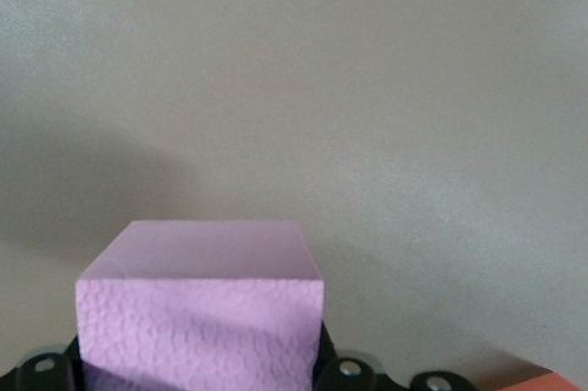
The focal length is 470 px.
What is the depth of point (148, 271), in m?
0.12
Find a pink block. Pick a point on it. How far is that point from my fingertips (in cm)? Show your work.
Where the fingertips would meet: at (209, 336), depth ≈ 16.4 cm
Pink block: at (199, 314), depth ≈ 11.6 cm
Ahead = object depth - fingertip depth = 11.6 - 16.4 = -4.8 cm
Right of the fingertips ≈ 0.1 cm
Down from the fingertips ≈ -2.4 cm
Distance = √(ahead² + right² + down²) = √((-4.8)² + 0.1² + (-2.4)²) = 5.4 cm
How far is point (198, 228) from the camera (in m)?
0.17
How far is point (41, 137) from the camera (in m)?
0.26
